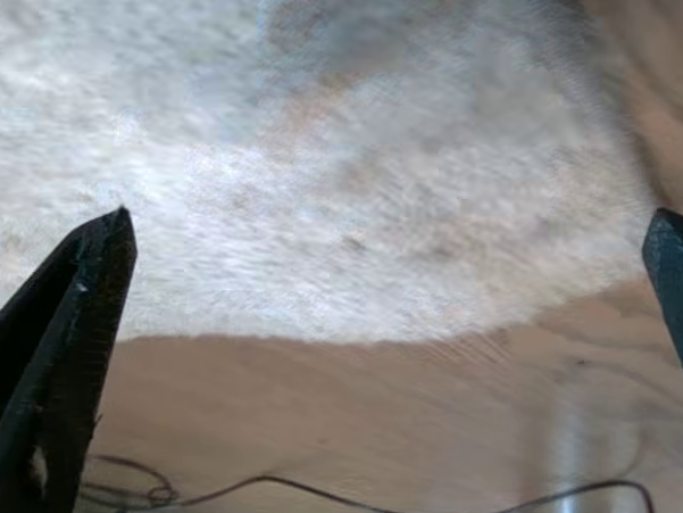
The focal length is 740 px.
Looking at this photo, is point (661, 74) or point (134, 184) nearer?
point (661, 74)

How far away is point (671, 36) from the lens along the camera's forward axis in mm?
179

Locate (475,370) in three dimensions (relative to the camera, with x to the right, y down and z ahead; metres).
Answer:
(0.079, 0.068, 0.435)

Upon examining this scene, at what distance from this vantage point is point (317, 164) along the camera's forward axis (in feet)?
0.700

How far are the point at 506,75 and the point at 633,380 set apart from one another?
293 millimetres

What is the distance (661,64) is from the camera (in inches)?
7.38

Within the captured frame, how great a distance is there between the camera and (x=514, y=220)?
233mm

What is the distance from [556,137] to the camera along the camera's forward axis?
0.656 ft

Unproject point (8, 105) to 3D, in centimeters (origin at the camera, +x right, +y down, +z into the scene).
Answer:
(-9.3, -4.2, 20.2)

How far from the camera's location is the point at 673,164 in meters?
0.226

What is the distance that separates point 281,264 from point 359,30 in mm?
128

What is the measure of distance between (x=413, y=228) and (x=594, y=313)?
0.140 metres

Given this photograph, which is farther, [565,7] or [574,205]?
[574,205]

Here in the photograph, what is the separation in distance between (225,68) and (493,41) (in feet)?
0.211

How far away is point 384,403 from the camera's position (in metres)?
0.517

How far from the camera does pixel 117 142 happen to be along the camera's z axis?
0.699 feet

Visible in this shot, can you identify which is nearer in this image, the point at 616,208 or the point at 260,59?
the point at 260,59
